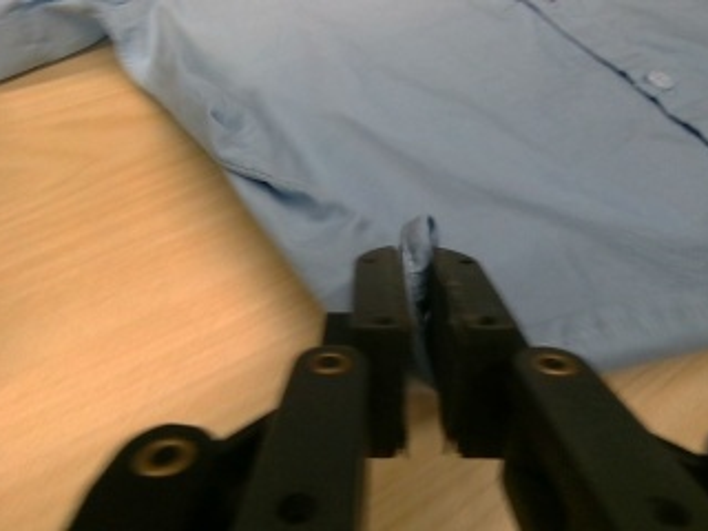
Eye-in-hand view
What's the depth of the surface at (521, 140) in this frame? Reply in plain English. Looking through the camera, the surface at (521, 140) is about 18.4 cm away.
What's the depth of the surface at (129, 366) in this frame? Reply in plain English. Looking through the camera, the surface at (129, 366) is about 13.6 cm away.
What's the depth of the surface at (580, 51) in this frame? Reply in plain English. Looking through the camera, the surface at (580, 51) is about 22.1 cm away.
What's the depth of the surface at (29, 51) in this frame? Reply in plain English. Looking through the camera, the surface at (29, 51) is about 19.6 cm away.
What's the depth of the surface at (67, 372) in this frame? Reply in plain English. Looking through the camera, the surface at (67, 372) is about 13.5 cm away.
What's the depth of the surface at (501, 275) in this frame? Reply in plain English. Looking through the camera, the surface at (501, 275) is about 14.5 cm away.
